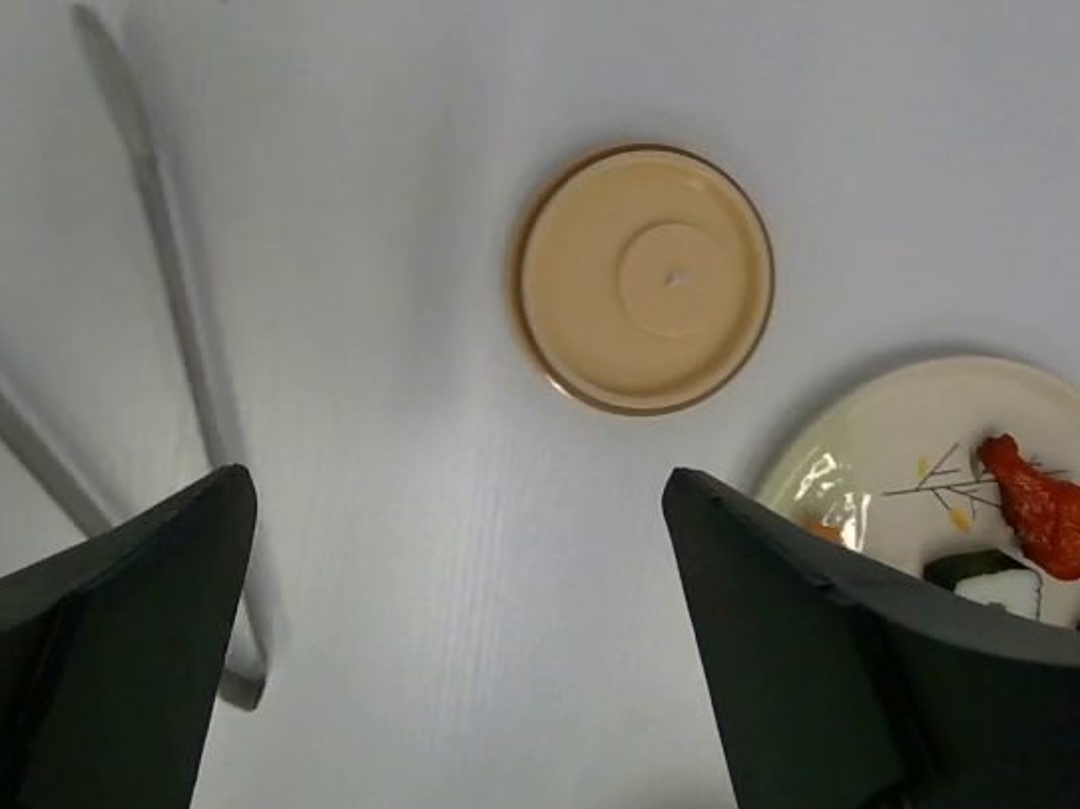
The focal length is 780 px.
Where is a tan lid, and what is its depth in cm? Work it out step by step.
Location: (642, 262)
Opposite edges: (546, 375), (737, 185)
Span in the image = sqrt((737 - 546)**2 + (375 - 185)**2) = 269 px
Real span ~ 11.0 cm
Depth = focal length * real span / span in the image = 780 * 11.0 / 269 = 31.9 cm
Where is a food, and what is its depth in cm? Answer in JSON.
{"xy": [987, 576], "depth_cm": 32.9}
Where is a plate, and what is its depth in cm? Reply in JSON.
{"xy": [877, 467], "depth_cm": 34.4}
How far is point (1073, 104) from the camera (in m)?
0.34
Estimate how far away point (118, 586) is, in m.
0.09
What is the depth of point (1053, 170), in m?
0.34
